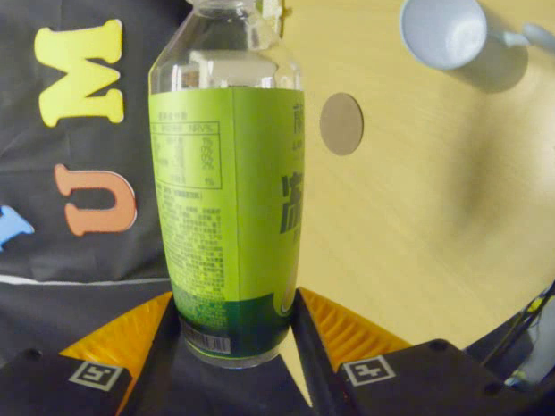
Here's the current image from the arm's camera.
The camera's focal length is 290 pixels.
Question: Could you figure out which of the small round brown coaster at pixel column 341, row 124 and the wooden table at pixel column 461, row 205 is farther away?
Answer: small round brown coaster

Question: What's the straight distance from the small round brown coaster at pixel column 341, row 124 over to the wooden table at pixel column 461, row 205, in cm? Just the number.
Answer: 24.1

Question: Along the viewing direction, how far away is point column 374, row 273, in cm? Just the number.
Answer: 39.9

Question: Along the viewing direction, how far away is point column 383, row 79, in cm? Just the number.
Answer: 32.3

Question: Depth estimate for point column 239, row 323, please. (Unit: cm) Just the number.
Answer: 11.1

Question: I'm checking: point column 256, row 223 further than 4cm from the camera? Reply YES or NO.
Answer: YES

